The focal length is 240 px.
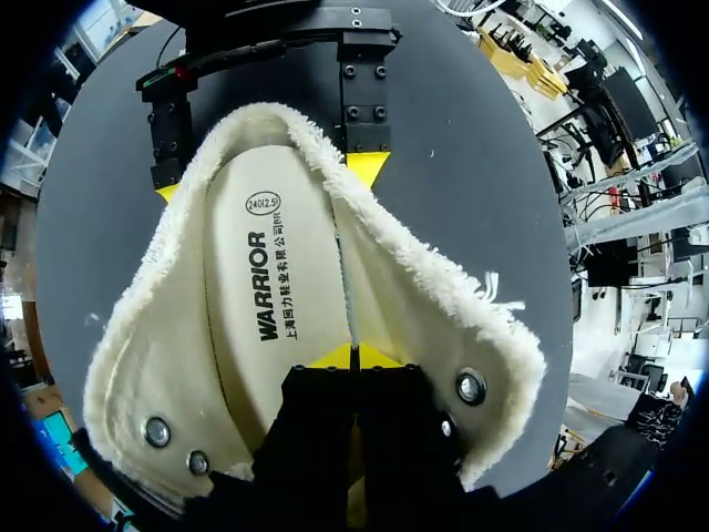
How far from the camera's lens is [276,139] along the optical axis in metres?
0.099

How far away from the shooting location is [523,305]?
14.6 centimetres

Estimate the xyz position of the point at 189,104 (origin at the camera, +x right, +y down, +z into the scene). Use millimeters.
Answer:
(-90, -84, 80)

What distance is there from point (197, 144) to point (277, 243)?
0.341ft

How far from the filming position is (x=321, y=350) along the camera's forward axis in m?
0.102

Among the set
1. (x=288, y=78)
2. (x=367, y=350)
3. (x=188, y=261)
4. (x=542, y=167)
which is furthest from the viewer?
(x=542, y=167)

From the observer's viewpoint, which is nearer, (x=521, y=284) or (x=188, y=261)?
(x=188, y=261)

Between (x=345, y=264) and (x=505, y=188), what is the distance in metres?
0.143

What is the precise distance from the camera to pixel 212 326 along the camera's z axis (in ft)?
0.303

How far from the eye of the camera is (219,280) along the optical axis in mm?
96

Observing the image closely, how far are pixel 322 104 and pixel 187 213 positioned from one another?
11.6 cm

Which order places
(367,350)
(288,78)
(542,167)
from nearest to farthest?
(367,350) → (288,78) → (542,167)

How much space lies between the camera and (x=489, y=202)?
14.7 cm

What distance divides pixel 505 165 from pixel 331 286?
16.9 cm

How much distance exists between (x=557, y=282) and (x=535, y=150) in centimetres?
13.2

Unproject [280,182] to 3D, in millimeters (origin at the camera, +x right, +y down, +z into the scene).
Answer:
(-36, -37, 102)

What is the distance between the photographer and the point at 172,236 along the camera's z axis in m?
0.064

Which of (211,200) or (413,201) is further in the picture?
(413,201)

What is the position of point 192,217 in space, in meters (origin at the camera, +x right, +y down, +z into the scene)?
(-0.066, -0.017, 0.076)

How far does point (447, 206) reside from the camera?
0.461 ft

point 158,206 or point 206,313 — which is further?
point 158,206

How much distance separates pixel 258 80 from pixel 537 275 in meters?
0.271

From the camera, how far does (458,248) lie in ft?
0.457
